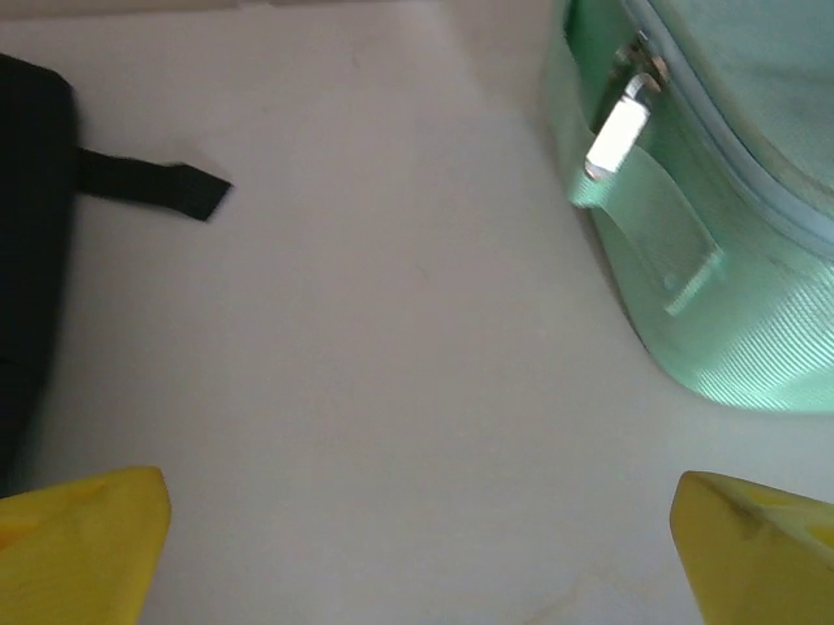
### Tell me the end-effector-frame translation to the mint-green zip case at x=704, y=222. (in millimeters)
85 mm right; 29 mm up; 80 mm forward

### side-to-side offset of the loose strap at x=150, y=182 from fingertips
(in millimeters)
131 mm left

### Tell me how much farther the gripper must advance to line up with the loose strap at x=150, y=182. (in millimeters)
roughly 178 mm

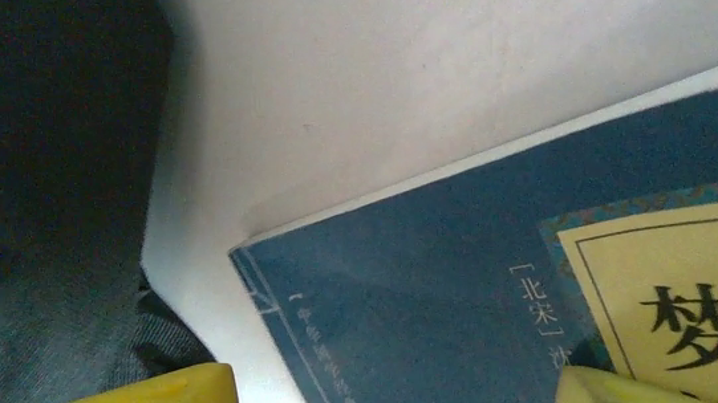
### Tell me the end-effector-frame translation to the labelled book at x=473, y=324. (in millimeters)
15 mm right; 6 mm up; 12 mm forward

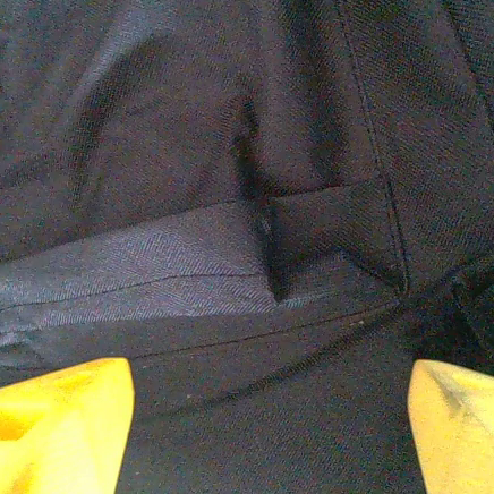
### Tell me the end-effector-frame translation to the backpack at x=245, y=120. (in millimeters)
10 mm left; 30 mm up; 105 mm forward

